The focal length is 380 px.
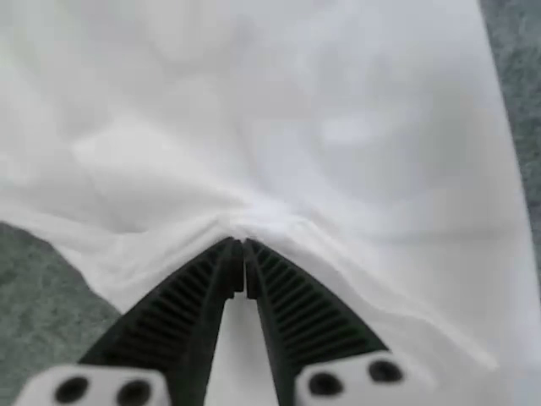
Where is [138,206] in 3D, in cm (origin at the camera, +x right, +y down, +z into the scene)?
(-4.3, 0.3, 12.8)

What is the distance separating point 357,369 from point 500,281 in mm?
88

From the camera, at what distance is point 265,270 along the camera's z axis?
4.43 inches

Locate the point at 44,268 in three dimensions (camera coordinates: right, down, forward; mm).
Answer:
(-76, 24, 132)

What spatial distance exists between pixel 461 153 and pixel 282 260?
2.58 inches

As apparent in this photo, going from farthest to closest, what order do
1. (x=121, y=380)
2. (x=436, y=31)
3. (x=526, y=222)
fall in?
(x=526, y=222) > (x=436, y=31) > (x=121, y=380)

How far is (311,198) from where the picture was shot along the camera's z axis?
0.129 metres

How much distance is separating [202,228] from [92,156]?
42 mm

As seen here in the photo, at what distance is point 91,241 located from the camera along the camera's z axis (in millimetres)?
130

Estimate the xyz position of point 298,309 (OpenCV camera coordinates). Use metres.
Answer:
(0.008, 0.028, 0.098)

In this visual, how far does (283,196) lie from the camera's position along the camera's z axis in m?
0.130

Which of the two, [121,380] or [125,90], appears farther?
[125,90]

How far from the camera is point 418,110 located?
0.384 ft

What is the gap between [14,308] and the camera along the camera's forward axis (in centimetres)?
13.6

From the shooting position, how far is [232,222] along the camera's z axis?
0.428 ft

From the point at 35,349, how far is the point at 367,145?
0.462 feet

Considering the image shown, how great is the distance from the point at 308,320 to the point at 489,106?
8.3 cm

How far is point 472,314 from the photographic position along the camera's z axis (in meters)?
0.142

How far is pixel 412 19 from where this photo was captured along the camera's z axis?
0.106 meters

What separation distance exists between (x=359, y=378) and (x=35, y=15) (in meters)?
0.125

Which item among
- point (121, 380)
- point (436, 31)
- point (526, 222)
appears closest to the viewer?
point (121, 380)

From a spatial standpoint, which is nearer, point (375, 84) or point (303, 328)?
point (303, 328)

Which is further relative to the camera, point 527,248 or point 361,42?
point 527,248
